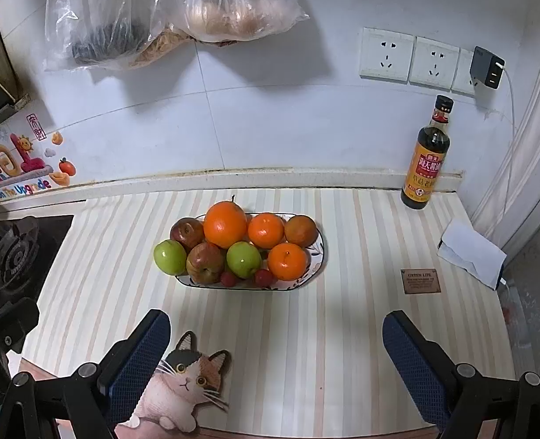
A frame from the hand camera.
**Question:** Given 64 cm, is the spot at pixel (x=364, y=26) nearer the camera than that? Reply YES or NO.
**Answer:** YES

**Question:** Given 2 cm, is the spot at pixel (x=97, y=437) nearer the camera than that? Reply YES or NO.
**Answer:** NO

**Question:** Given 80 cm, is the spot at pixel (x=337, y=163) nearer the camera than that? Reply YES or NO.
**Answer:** YES

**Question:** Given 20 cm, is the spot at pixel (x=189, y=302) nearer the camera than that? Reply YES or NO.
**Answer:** NO

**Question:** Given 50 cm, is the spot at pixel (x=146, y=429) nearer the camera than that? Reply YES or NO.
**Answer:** YES

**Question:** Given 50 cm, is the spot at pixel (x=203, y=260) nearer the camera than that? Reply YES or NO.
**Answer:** YES

